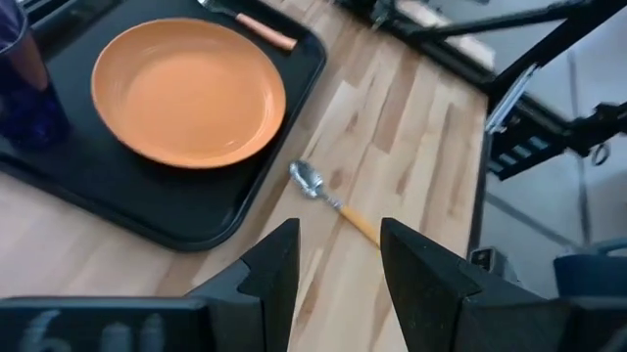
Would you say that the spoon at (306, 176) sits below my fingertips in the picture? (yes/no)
No.

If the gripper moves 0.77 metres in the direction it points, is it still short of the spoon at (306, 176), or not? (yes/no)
No.

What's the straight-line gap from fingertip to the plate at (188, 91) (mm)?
~438 millimetres.

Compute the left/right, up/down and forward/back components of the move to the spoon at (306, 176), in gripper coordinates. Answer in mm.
26 millimetres to the left, 107 millimetres down and 359 millimetres forward.

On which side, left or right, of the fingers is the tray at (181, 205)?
Left.

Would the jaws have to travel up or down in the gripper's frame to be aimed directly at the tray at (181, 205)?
Down.

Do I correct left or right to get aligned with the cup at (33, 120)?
Left.

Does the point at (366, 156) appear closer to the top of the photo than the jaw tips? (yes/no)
Yes.

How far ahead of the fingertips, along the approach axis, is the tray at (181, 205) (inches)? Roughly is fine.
~11 inches.

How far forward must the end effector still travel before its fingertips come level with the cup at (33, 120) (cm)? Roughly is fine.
~24 centimetres.

